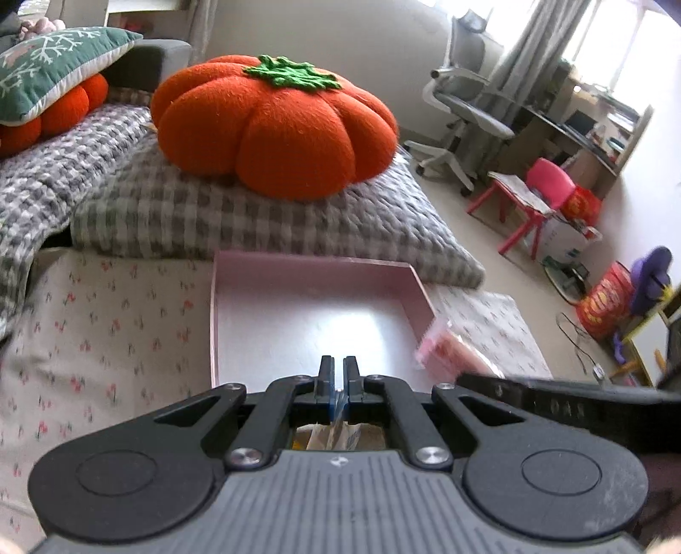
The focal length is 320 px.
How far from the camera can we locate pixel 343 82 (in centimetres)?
44.0

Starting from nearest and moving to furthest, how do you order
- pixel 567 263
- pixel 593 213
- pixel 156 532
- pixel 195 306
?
pixel 156 532 → pixel 195 306 → pixel 593 213 → pixel 567 263

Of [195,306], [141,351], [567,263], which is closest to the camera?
[141,351]

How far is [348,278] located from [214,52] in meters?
2.02

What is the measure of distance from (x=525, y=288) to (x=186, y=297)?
1.40 meters

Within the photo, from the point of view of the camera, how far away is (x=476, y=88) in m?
1.63

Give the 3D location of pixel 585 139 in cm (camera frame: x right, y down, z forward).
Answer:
(141.8, -85.9, 123.7)

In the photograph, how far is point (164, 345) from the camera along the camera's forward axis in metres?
0.29

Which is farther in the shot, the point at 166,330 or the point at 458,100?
the point at 458,100

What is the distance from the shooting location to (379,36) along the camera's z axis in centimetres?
156.6

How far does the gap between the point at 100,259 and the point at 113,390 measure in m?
0.18

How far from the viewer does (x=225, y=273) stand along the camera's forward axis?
34.8 centimetres

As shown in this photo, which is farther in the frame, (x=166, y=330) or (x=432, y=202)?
(x=432, y=202)

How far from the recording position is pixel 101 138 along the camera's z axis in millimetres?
398

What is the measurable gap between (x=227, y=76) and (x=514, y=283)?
135.6 centimetres

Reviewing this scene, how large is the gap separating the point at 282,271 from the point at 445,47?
87.91 inches

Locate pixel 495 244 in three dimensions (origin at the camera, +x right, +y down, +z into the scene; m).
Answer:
(0.797, -0.228, 1.452)

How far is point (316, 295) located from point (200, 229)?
0.545 feet

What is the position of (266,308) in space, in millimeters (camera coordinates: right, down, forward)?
(-81, 22, 356)

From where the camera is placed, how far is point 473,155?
189.5 cm

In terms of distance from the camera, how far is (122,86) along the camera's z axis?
49.5cm

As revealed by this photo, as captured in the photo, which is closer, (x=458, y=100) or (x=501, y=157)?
(x=458, y=100)

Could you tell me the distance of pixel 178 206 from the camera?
0.34m
